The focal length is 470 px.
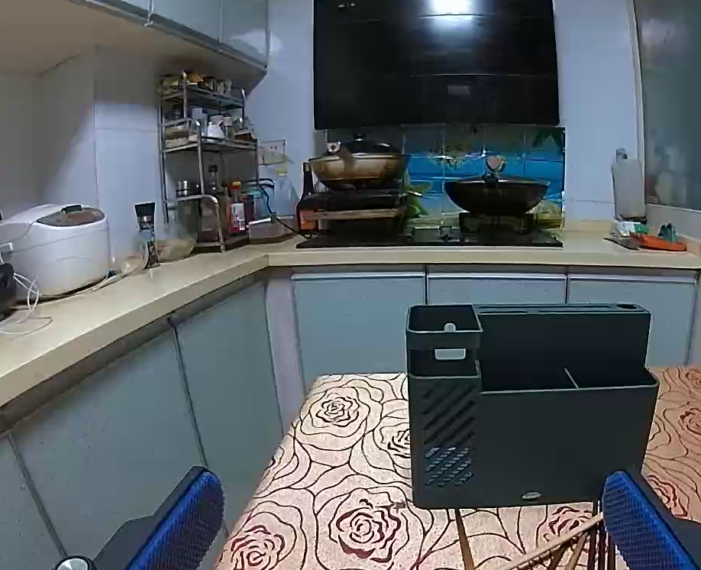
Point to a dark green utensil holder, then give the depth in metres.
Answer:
(532, 408), 0.334 metres

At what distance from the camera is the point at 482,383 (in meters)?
0.380

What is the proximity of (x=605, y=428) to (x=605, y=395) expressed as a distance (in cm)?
3.1

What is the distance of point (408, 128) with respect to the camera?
1652 millimetres

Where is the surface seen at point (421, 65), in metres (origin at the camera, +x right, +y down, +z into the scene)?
(0.222, -0.758, 1.479)

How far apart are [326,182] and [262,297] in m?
0.421

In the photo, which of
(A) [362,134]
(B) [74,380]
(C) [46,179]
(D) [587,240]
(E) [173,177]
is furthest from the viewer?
(A) [362,134]

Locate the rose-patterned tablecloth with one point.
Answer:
[332,568]

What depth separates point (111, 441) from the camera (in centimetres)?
66.6

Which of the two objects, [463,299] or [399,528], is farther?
[463,299]

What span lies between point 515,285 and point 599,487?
84.5 cm

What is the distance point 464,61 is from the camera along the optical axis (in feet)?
4.740

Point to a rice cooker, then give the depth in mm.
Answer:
(56, 248), 903 mm

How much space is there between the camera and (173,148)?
4.547ft

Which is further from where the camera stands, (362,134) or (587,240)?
(362,134)

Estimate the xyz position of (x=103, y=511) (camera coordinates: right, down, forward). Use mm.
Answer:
(-408, 341, 615)

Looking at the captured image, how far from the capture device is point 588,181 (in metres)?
1.533

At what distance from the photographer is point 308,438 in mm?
510

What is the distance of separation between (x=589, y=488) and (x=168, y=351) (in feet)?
2.475

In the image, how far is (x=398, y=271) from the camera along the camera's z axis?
1.212 m
